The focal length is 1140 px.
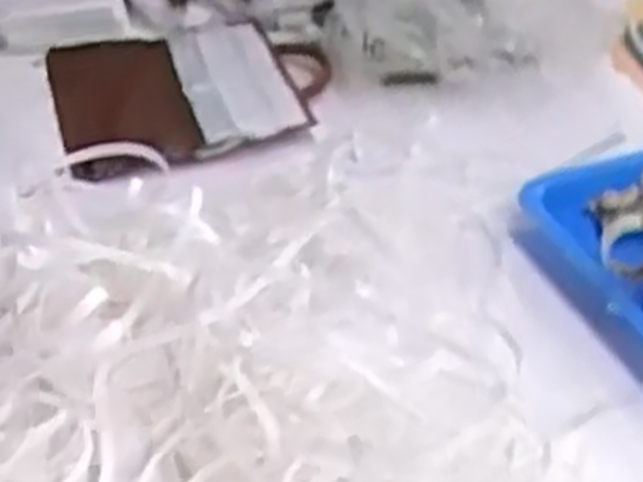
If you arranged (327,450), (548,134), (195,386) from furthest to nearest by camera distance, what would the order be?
(548,134) → (195,386) → (327,450)

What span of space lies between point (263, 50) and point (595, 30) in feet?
0.989

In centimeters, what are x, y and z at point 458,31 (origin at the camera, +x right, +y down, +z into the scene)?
(12.2, -18.6, 102.2)

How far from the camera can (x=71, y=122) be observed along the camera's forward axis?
3.654ft

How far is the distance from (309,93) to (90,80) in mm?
231

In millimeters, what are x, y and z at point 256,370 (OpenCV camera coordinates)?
(-40, 80, 697)

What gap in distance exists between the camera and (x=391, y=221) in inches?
32.80

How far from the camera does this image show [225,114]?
103.9 centimetres

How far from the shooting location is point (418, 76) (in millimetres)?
1011

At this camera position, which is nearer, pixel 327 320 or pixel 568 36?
pixel 327 320

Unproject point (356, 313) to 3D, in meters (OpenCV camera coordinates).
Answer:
(0.022, 0.047, 0.734)

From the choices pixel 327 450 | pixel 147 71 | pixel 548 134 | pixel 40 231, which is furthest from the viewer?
pixel 147 71

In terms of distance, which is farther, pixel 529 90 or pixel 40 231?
pixel 529 90

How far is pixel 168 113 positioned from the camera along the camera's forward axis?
1.092 meters

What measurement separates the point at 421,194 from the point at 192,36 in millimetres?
358

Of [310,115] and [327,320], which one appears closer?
[327,320]

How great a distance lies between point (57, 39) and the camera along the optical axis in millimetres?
1123

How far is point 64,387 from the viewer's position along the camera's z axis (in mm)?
699

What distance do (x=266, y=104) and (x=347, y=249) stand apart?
0.289 metres

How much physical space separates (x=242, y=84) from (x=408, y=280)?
1.104ft

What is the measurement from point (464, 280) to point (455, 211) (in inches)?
2.84

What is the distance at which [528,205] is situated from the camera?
0.857 meters

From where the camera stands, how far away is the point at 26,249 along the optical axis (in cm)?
78.5
